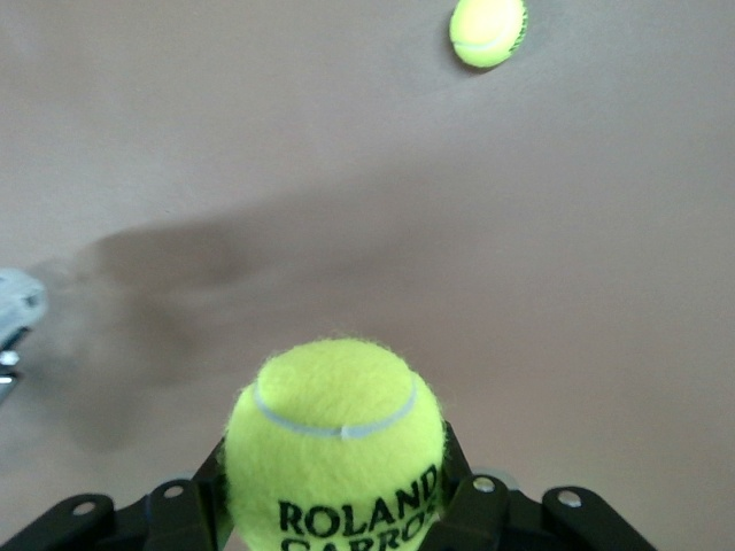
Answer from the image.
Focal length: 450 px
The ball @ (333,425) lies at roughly 4.4 inches from the camera.
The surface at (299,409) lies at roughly 4.5 inches from the camera.
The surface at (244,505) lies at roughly 4.5 inches from the camera.
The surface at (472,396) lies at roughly 22.7 inches from the camera.
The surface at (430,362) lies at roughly 22.3 inches from the camera.
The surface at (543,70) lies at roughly 17.1 inches from the camera.
